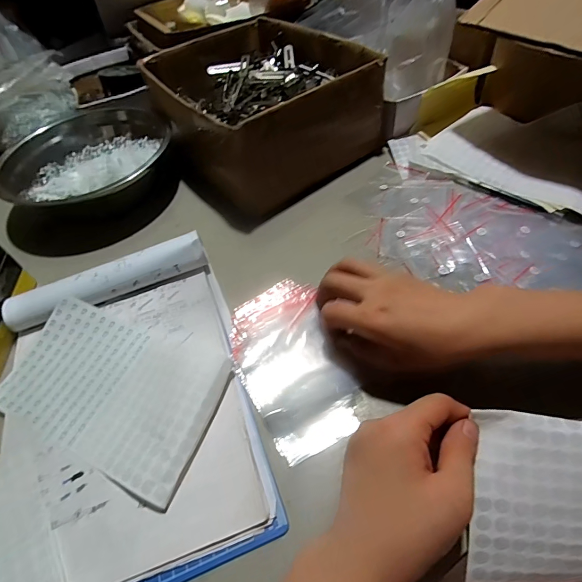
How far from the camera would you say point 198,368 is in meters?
0.34

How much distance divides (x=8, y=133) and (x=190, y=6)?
1.379 feet

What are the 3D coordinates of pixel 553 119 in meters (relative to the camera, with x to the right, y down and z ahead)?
(0.361, -0.235, 0.501)

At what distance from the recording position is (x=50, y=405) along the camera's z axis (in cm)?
34.4

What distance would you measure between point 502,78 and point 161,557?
70.5 cm

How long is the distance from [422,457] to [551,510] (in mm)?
101

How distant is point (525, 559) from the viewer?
241mm

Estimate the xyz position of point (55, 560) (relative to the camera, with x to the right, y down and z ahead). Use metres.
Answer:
(-0.170, 0.194, 0.263)

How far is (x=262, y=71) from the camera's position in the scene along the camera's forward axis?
582mm

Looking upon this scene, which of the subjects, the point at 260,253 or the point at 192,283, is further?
the point at 260,253

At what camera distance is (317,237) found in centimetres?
46.7

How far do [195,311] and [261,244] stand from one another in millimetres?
131

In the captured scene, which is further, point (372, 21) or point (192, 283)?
point (372, 21)

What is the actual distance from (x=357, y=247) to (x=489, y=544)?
1.006 ft

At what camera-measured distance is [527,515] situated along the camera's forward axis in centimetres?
24.4

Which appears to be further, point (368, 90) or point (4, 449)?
point (368, 90)

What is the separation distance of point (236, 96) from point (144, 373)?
0.47 m

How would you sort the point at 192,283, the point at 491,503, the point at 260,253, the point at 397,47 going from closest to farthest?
the point at 491,503 → the point at 192,283 → the point at 260,253 → the point at 397,47

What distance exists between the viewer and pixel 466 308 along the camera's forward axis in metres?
0.28

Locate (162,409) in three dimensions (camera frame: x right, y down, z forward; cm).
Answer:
(-11.3, 10.3, 32.0)

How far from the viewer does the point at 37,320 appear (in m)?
0.39

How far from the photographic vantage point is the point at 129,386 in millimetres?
347

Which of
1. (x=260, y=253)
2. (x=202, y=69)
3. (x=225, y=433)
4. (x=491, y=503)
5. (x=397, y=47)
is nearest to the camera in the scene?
(x=491, y=503)
